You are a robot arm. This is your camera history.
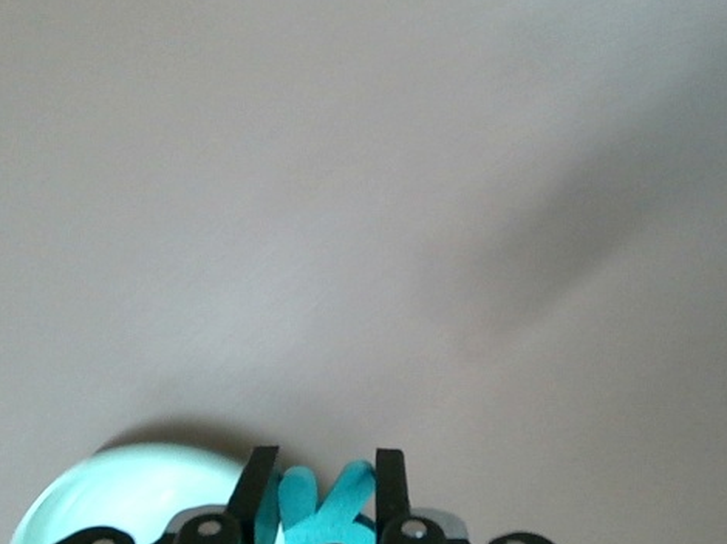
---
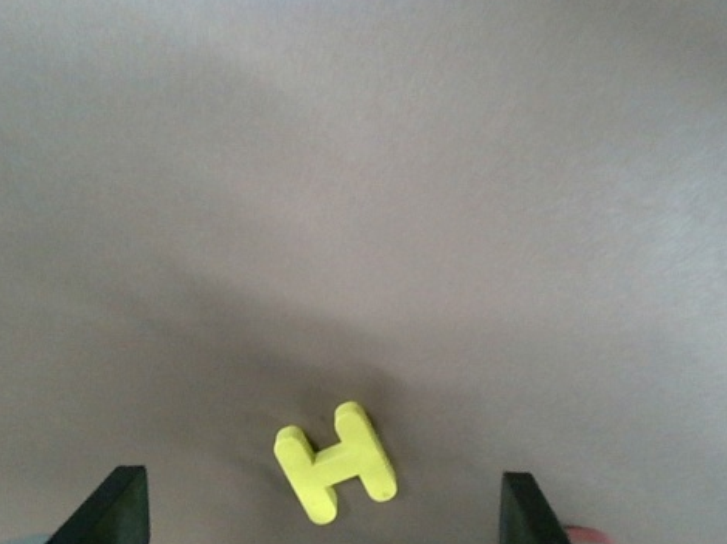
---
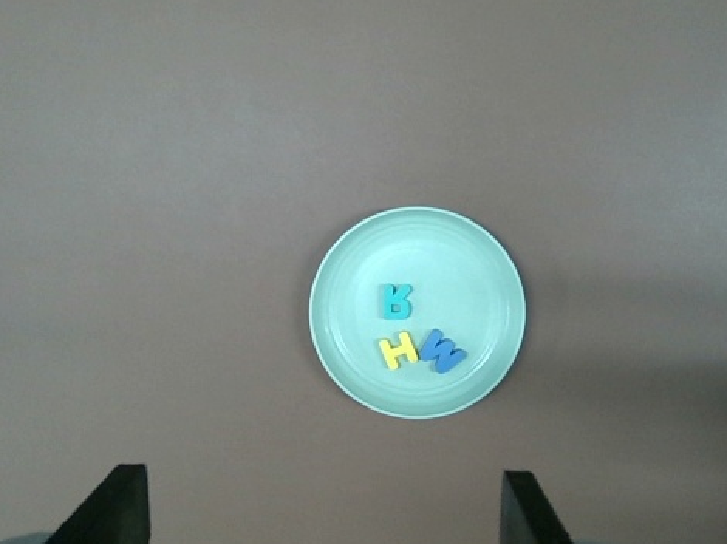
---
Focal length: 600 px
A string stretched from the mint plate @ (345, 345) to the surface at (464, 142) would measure twenty-two centimetres.
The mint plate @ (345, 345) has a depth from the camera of fifty-eight centimetres.
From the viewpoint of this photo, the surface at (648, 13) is fifty-four centimetres away.
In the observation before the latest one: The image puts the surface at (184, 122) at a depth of sixteen centimetres.
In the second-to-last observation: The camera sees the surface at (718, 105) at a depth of sixteen centimetres.
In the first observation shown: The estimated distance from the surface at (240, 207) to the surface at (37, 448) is nineteen centimetres.
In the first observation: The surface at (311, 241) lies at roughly thirty centimetres from the camera.
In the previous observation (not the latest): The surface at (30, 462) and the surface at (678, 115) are twenty-two centimetres apart.
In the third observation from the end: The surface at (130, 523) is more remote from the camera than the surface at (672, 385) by five centimetres.
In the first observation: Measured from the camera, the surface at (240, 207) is thirty-one centimetres away.
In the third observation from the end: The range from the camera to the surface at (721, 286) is twenty-eight centimetres.
